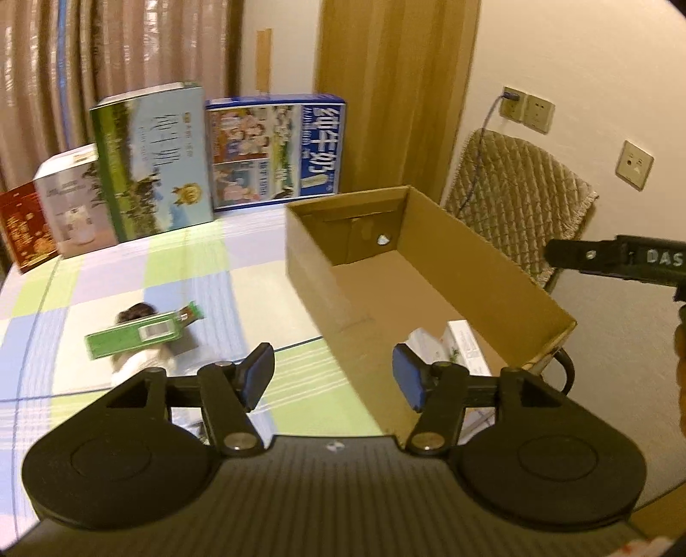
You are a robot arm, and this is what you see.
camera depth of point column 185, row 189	20.7 in
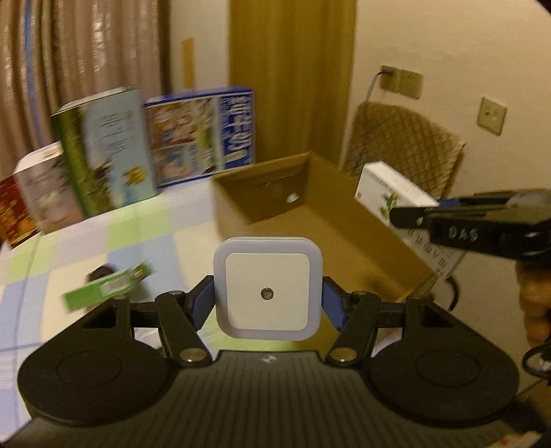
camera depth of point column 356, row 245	18.2 in
